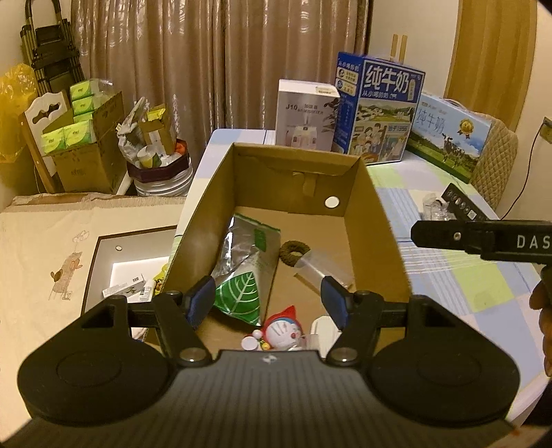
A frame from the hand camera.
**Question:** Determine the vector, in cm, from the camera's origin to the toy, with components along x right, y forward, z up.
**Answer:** (1.4, 25.4, -12.1)

